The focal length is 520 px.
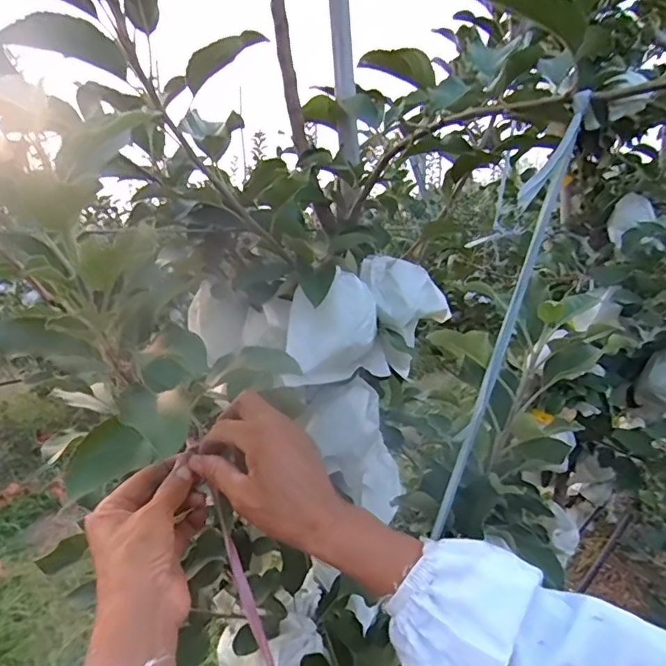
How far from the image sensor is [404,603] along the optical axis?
1.058 ft

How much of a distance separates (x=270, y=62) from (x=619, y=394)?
0.966m

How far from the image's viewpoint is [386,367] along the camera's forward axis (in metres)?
0.562

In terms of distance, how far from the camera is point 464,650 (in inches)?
11.61

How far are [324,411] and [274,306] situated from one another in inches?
4.82

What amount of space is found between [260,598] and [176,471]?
0.762ft

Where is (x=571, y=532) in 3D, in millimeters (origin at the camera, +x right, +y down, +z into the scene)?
(511, 427, 1106)

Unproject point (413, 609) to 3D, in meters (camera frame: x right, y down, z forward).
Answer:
(0.049, 0.170, 0.319)

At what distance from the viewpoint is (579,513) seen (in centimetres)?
191.6

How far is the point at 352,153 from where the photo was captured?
57.4cm

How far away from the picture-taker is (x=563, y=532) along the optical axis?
110.2cm

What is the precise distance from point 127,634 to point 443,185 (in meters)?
0.534

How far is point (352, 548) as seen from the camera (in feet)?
1.116

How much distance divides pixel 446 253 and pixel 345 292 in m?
0.507

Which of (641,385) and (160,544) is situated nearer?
(160,544)

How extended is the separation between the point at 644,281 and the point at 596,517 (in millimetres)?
1367

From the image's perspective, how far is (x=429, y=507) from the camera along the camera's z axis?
433 mm

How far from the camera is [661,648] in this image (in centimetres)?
28.3

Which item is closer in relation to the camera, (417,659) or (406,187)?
(417,659)

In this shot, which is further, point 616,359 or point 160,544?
point 616,359

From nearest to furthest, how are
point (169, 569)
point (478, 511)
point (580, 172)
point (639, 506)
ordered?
1. point (169, 569)
2. point (478, 511)
3. point (580, 172)
4. point (639, 506)

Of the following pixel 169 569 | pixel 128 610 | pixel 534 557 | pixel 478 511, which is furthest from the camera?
pixel 478 511

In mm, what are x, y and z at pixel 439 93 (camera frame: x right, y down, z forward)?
(86, -192, 415)
